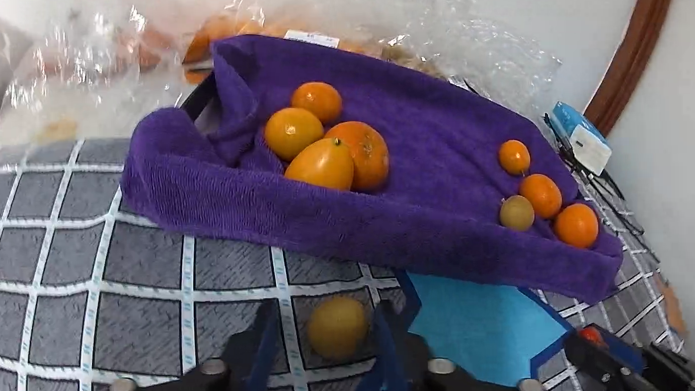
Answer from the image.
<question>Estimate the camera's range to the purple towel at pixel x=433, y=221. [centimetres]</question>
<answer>13.2 cm</answer>
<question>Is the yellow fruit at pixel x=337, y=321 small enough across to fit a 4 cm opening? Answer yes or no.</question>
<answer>Yes</answer>
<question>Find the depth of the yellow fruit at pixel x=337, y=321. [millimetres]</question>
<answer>111 mm</answer>
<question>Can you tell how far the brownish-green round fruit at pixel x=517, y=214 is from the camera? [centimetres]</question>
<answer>18.1 cm</answer>
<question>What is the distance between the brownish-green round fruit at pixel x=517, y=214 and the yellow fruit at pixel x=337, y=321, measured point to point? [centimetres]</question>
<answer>14.9 cm</answer>
